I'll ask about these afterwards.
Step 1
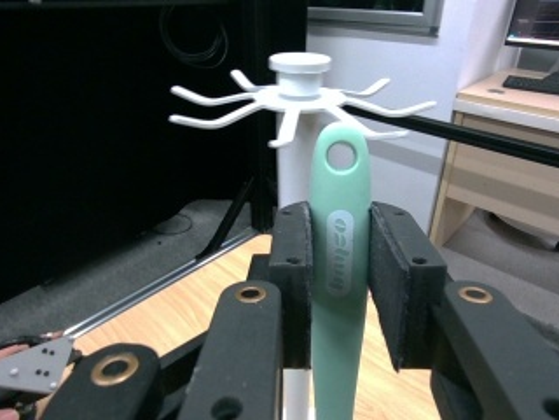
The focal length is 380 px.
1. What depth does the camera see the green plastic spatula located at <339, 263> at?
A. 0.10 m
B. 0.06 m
A
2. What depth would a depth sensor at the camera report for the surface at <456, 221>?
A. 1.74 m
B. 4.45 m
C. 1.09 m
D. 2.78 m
A
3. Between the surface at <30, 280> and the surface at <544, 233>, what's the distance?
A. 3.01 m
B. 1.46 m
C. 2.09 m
C
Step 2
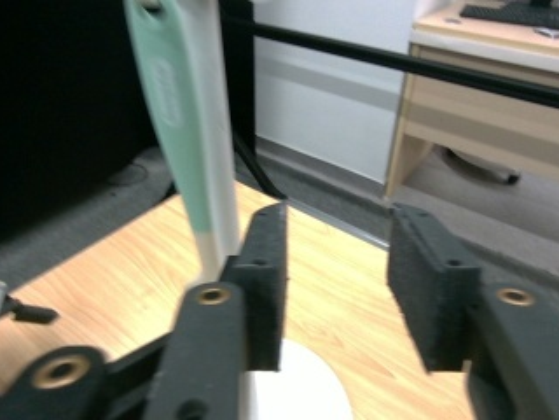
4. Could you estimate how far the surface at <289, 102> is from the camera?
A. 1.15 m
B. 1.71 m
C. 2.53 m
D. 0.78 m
B
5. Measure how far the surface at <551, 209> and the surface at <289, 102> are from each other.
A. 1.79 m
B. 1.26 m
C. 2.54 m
B
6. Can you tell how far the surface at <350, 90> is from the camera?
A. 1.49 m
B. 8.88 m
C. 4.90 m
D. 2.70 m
A
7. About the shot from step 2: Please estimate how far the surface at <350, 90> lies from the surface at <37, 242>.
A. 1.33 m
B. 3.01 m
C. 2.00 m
A
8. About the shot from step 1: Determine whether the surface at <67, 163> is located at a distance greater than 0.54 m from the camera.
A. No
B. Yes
B
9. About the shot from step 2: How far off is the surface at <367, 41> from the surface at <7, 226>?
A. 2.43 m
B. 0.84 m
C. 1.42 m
C
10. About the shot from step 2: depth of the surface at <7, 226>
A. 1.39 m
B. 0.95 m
A
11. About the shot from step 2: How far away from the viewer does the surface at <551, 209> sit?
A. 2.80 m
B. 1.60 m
B
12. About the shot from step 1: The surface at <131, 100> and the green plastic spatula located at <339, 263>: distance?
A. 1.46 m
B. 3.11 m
A
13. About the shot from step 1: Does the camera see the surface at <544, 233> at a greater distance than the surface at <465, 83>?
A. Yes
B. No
A
